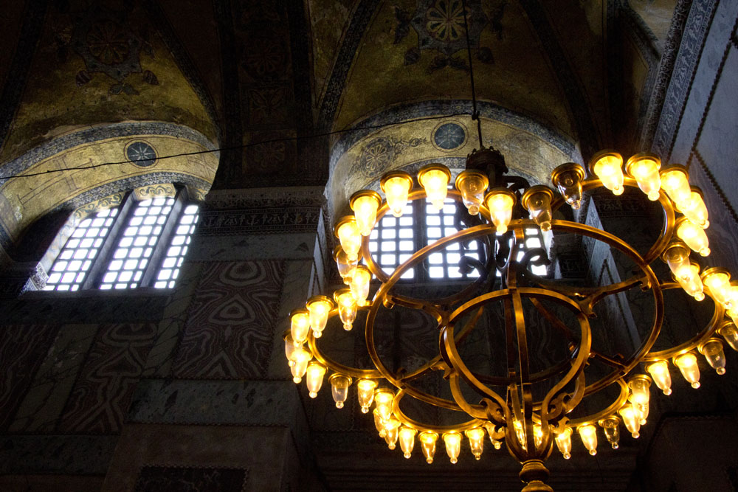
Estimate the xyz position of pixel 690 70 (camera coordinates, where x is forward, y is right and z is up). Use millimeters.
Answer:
(5012, 2825, 1544)

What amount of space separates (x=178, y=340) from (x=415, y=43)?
4.53 metres

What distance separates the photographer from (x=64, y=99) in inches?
295

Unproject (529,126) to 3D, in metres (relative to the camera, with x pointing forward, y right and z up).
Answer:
(7.14, 2.01, 1.50)

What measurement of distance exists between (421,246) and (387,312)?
1.29 metres

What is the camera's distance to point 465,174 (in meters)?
2.77

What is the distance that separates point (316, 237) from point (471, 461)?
2.66 meters

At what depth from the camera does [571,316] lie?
5992mm

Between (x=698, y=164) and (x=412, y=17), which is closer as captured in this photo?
(x=698, y=164)

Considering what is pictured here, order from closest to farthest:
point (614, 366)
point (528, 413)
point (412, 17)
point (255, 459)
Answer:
point (528, 413) → point (614, 366) → point (255, 459) → point (412, 17)

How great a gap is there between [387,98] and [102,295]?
13.8 feet

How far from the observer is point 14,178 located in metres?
7.50

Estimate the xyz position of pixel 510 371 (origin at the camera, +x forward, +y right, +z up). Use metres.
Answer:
(3.12, 0.77, -0.69)

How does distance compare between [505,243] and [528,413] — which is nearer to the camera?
[528,413]

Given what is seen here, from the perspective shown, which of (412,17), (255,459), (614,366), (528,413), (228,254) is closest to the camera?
(528,413)

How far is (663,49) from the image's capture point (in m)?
5.43

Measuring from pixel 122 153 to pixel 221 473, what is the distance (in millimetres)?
5561

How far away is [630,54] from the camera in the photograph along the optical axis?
249 inches

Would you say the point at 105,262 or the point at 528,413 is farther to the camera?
the point at 105,262

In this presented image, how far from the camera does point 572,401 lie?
2.87m

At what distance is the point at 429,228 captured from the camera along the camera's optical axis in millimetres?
7449

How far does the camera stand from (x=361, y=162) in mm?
7543

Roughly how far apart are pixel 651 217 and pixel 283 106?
14.3 ft
